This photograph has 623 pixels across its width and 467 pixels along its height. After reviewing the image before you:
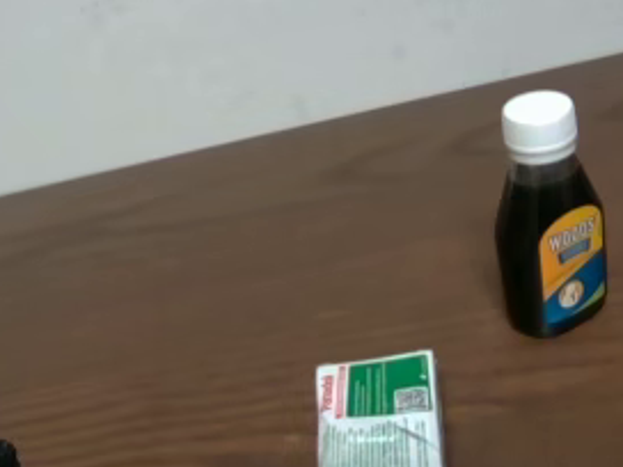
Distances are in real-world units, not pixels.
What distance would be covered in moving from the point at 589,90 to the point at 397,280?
25.0cm

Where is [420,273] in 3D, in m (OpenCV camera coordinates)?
(0.061, 0.022, 0.413)

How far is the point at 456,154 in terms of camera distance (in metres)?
0.517

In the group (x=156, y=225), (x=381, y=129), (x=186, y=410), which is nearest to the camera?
(x=186, y=410)

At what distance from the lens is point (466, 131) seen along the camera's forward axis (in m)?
0.541

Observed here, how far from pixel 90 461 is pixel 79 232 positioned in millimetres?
242

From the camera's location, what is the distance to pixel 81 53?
0.596 metres

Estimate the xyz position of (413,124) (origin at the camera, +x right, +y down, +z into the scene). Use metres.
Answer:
(0.080, -0.085, 0.575)

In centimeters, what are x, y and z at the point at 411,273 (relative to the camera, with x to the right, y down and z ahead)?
(5.6, 2.2, 41.5)

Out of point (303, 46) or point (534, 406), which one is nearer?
point (534, 406)

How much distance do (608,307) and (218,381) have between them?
7.70 inches

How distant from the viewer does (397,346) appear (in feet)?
1.205

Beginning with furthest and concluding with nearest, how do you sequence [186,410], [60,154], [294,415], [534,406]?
1. [60,154]
2. [186,410]
3. [294,415]
4. [534,406]

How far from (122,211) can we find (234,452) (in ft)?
0.935

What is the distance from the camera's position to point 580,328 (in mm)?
343

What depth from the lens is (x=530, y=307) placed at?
13.18 inches

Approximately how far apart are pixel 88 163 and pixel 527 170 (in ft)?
1.459

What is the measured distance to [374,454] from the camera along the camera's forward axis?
0.907 ft

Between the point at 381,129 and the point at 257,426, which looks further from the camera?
the point at 381,129

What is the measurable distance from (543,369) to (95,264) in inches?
12.45

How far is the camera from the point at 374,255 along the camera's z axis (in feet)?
1.443

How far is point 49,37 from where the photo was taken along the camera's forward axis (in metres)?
0.589

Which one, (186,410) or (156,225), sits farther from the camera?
(156,225)
